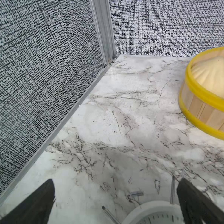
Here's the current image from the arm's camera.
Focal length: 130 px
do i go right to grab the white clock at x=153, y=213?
yes
